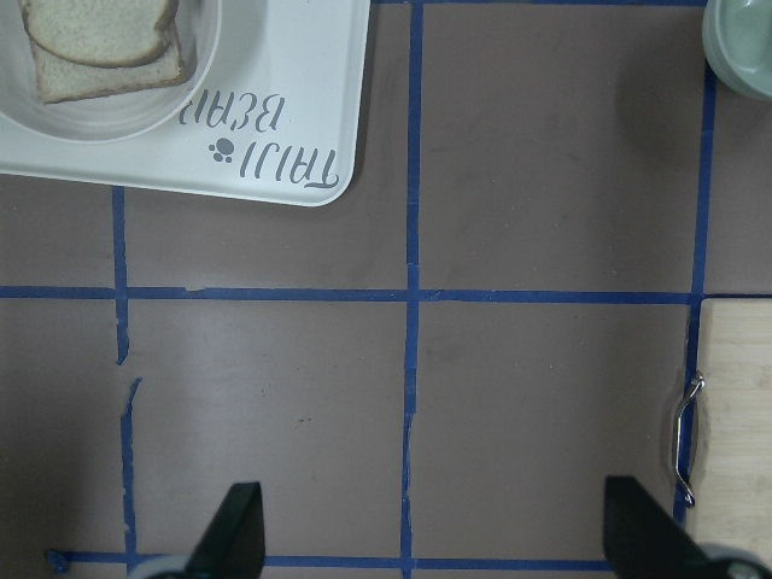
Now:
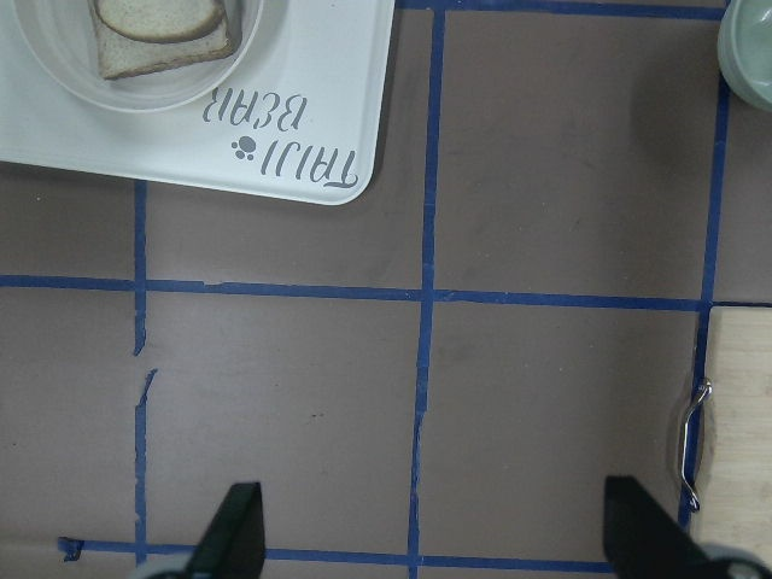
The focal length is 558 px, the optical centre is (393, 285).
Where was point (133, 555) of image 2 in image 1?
[124, 565]
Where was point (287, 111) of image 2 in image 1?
[265, 111]
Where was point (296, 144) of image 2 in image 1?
[274, 144]
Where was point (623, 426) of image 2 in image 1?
[615, 422]
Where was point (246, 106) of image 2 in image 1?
[223, 108]
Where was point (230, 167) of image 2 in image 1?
[209, 170]
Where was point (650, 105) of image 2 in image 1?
[635, 95]
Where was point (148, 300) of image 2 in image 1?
[130, 308]
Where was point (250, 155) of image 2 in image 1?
[228, 157]
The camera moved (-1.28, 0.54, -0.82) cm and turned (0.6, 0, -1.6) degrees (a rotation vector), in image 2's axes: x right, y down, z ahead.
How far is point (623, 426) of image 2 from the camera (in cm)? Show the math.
Match in image 1: (615, 422)
Lens distortion: small
Without the rotation = (615, 422) rotated by (-0.6, 0, 1.6) degrees = (612, 434)
Shift in x = 612 − 623 = -11 px
Pixels from centre = 612 − 393 = 219 px
Depth = (focal length × move right − pixels from centre × move ahead) / shift = (558 × (-1.28) − 219 × (-0.82)) / (-11) = (-714.24 − (-179.58)) / (-11) = -534.66 / (-11) = 48.6 cm
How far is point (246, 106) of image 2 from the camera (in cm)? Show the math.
Match in image 1: (223, 108)
Lens distortion: small
Without the rotation = (223, 108) rotated by (-0.6, 0, 1.6) degrees = (228, 110)
Shift in x = 228 − 246 = -18 px
Pixels from centre = 228 − 393 = -165 px
Depth = (focal length × move right − pixels from centre × move ahead) / shift = (558 × (-1.28) − (-165) × (-0.82)) / (-18) = (-714.24 − 135.3) / (-18) = -849.54 / (-18) = 47.2 cm
